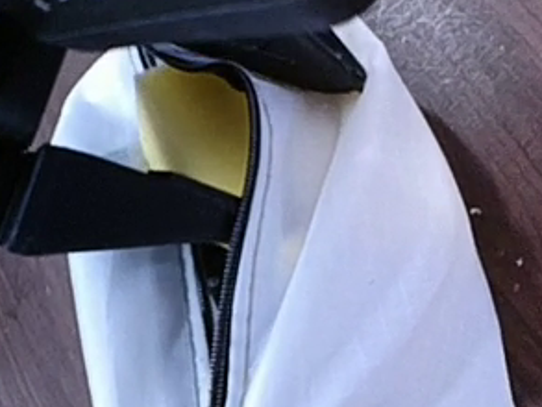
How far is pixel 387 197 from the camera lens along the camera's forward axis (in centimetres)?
12.8

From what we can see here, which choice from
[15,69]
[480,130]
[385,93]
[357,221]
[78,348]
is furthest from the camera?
[78,348]

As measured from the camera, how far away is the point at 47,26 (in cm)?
6.6

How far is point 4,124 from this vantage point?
0.098 m

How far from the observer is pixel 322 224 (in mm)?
119

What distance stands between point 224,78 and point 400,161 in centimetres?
4.2

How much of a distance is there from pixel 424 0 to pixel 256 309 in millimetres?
152

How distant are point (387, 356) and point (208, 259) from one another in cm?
4.5

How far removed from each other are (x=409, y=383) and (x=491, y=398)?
3.8cm

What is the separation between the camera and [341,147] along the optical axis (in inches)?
5.19

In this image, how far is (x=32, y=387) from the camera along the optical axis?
296mm

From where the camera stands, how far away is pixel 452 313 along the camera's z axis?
127mm

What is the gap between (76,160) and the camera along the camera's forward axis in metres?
0.105

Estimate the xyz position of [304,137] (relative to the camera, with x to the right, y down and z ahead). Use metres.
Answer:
(0.007, -0.014, 0.132)

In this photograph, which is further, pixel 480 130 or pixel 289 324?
pixel 480 130

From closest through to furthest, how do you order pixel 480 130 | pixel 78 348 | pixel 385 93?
pixel 385 93
pixel 480 130
pixel 78 348

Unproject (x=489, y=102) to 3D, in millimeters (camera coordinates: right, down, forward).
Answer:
(72, -33, 198)

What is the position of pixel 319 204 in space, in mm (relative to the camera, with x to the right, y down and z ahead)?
(9, 0, 123)

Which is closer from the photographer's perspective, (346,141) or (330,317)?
(330,317)

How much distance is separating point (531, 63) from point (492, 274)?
0.069 meters

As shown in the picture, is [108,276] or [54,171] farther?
[108,276]

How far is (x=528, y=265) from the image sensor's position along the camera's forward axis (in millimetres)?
184

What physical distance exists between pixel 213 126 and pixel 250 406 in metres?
0.066
